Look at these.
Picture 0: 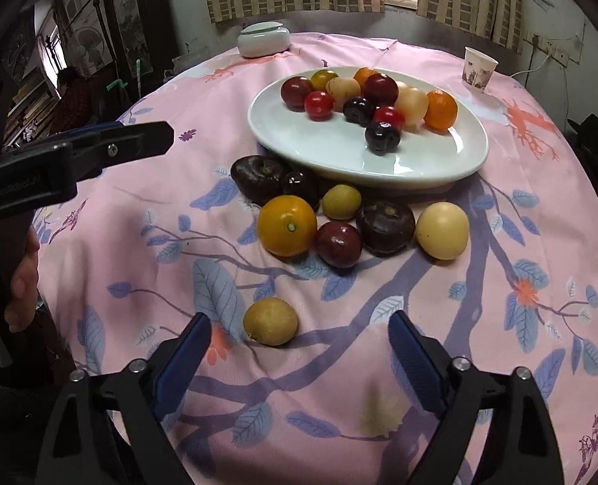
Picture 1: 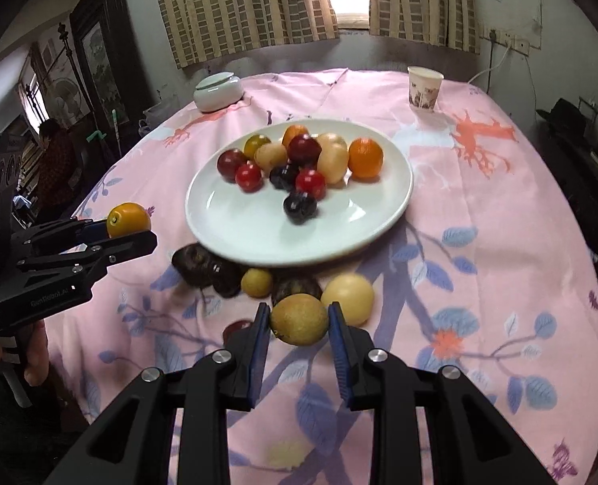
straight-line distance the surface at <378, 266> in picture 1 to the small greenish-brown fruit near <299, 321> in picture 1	125 millimetres.
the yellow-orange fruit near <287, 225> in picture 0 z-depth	134 millimetres.
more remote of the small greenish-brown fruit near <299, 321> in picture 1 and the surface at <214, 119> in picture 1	The surface at <214, 119> in picture 1.
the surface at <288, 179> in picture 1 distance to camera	262 millimetres.
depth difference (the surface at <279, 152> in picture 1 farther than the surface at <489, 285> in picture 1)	107 millimetres.
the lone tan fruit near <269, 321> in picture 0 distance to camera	118 millimetres.
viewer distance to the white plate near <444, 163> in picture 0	192 millimetres.
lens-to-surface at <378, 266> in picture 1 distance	206 millimetres.
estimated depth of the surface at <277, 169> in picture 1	265 millimetres.
